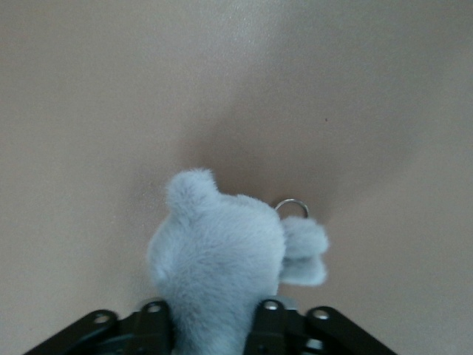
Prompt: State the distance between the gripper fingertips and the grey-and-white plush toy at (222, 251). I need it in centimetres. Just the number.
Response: 5.0

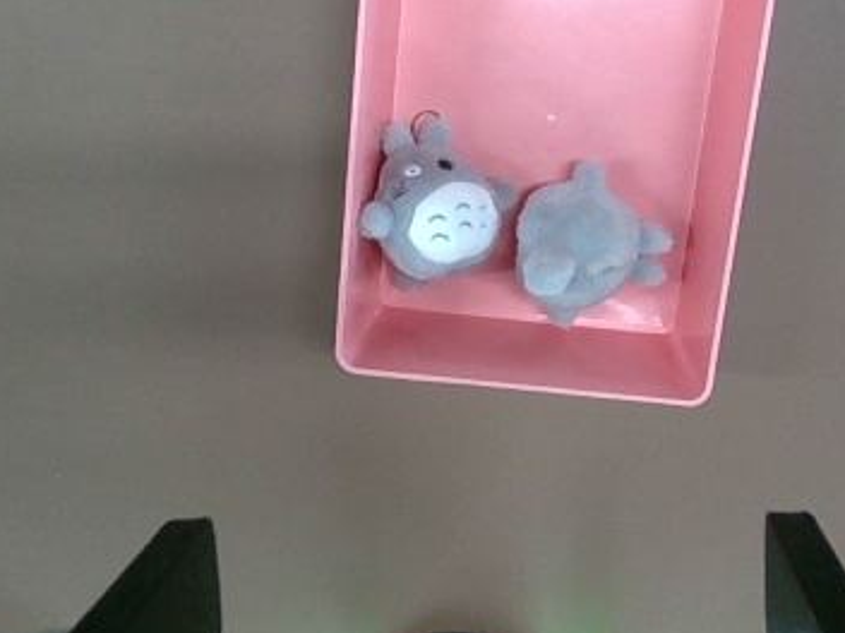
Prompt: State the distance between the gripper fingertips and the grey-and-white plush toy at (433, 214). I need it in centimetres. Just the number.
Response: 44.0

